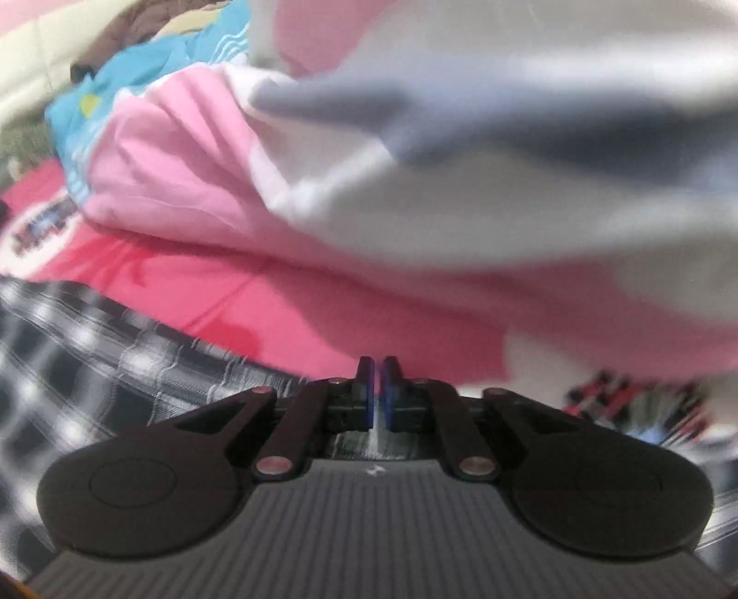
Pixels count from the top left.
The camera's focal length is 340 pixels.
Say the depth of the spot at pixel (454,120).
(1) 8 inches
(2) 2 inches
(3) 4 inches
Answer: (3)
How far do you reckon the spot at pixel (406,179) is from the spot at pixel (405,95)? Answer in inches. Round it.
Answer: 1 inch
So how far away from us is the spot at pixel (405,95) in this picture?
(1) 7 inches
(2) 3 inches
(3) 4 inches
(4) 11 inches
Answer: (3)
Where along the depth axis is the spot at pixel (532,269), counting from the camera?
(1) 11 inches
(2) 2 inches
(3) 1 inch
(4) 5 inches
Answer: (4)
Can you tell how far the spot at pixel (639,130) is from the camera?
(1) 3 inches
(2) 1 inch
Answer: (1)
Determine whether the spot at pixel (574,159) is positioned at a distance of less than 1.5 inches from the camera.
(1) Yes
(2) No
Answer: (2)
